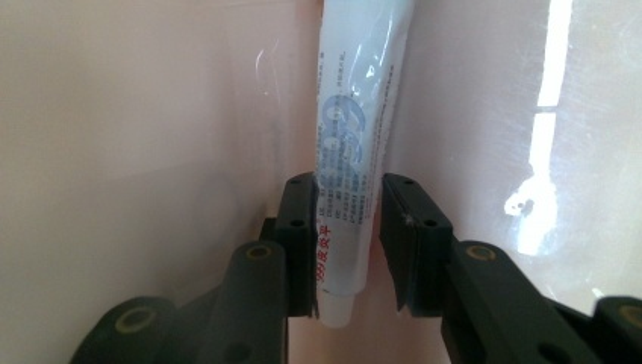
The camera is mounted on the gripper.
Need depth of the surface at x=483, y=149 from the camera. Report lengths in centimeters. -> Close to 10.8 cm.
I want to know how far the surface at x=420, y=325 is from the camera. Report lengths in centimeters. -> Depth: 13.0 cm.
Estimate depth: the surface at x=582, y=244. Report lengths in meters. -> I'd estimate 0.106 m.
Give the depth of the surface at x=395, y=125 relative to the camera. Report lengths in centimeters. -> 11.6 cm.
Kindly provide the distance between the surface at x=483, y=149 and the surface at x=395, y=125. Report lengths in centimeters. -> approx 3.0 cm
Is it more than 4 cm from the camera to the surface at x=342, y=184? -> Yes.
